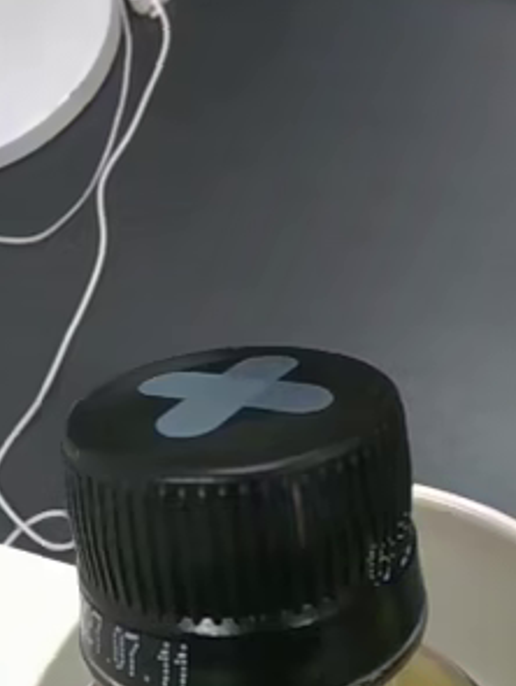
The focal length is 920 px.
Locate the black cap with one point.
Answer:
(238,533)

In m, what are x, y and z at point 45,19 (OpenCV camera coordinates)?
(-0.370, -0.558, 1.709)

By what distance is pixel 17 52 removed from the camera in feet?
5.551

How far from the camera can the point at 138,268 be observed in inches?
57.85

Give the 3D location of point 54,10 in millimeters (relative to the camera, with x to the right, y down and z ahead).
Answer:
(-354, -575, 1713)

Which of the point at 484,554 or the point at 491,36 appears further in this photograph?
the point at 491,36

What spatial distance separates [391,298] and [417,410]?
0.589 feet

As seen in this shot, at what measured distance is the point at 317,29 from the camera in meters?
1.605

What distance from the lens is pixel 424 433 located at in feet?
4.043

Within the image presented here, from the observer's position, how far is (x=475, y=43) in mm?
1512

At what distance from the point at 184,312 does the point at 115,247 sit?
0.178 m

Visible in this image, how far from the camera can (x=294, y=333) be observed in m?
1.351

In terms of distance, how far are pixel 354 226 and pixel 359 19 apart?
15.79 inches

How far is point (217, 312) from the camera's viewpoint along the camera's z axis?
1.398m

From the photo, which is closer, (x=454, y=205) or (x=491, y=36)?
(x=454, y=205)

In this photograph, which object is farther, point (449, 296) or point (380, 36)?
point (380, 36)

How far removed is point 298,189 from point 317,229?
0.081 metres

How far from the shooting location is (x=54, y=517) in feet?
4.264
